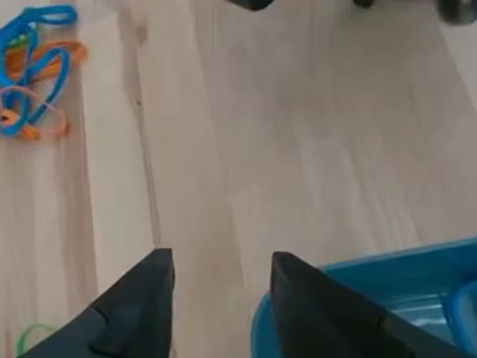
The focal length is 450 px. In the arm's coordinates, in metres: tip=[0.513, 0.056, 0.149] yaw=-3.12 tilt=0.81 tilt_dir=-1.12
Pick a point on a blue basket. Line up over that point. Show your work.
Blue basket: at (461, 307)
Where the gripper would land: (316, 317)
Offset right in the image ≈ 0.067 m
Offset up in the image ≈ 0.003 m
Image right, in the arm's axes = (cos(yaw), sin(yaw)) = (cos(-3.12), sin(-3.12)) = (-1.000, -0.022)
Image up, in the arm's axes = (-sin(yaw), cos(yaw)) = (0.022, -1.000)
Move = offset right × image right + offset up × image up = 0.067 × (-1.000, -0.022) + 0.003 × (0.022, -1.000) = (-0.067, -0.004) m
Target = tip + move = (0.513, 0.056) + (-0.067, -0.004) = (0.446, 0.052) m
Length of the move = √((-0.067)² + (-0.004)²) = 0.067 m
Lined up already (within 0.02 m)? 0.067 ≥ 0.02, so no
